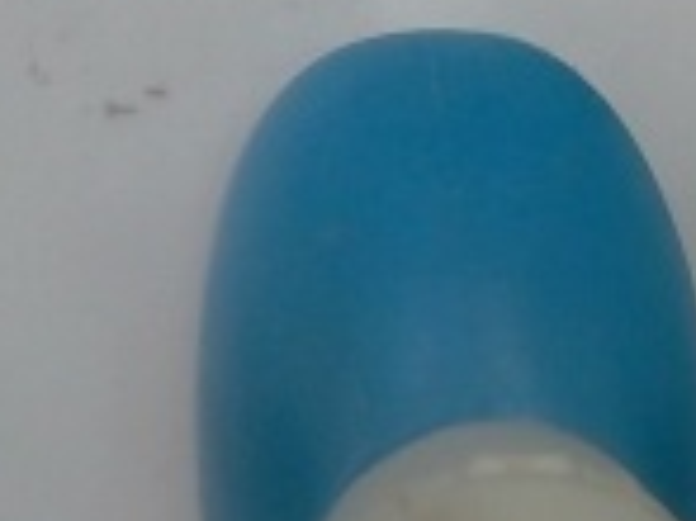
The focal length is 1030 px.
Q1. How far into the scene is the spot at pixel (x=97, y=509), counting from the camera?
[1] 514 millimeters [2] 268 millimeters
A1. [2]

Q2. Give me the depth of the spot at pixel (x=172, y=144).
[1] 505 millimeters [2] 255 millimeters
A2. [2]

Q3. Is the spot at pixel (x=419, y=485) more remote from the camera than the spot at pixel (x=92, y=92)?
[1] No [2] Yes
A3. [1]

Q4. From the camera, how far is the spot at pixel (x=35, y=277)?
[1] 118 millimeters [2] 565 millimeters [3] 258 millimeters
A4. [3]

